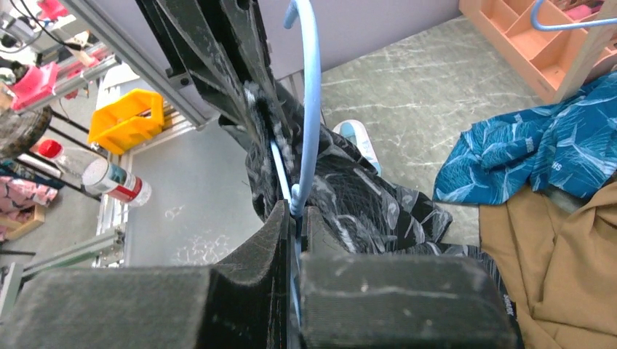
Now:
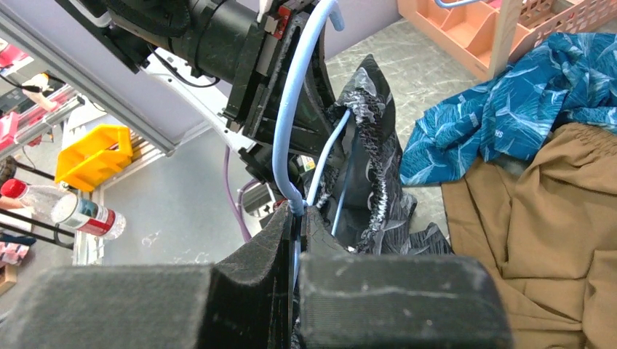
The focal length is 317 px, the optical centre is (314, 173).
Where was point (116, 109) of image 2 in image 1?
[150, 76]
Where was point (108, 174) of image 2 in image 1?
[138, 140]
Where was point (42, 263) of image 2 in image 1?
[68, 208]
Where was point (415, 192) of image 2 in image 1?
[450, 209]
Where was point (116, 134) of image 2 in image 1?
[149, 100]
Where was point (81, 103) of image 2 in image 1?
[117, 62]
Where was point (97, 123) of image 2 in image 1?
[132, 86]
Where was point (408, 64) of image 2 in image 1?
[461, 68]
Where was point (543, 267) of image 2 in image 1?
[580, 316]
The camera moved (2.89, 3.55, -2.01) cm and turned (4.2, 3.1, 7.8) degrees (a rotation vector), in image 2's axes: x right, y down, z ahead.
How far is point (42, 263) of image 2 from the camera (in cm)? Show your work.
In image 1: (68, 208)
Lens distortion: small
Without the rotation = (68, 208) rotated by (-4.2, -3.1, -7.8) degrees = (44, 270)
Shift in y = 270 - 263 = 7 px, too small to triangulate
Estimated depth ≈ 189.6 cm
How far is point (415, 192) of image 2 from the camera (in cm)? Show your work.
In image 1: (450, 209)
Lens distortion: small
Without the rotation = (450, 209) rotated by (-4.2, -3.1, -7.8) degrees = (436, 214)
Shift in y = 214 - 192 = 22 px
Pixels from centre = 214 - 173 = 41 px
Depth = (focal length × move down - pixels from centre × move ahead) / shift = (317 × 3.55 - 41 × (-2.01)) / 22 = (1125.35 - (-82.41)) / 22 = 1207.76 / 22 = 54.9 cm
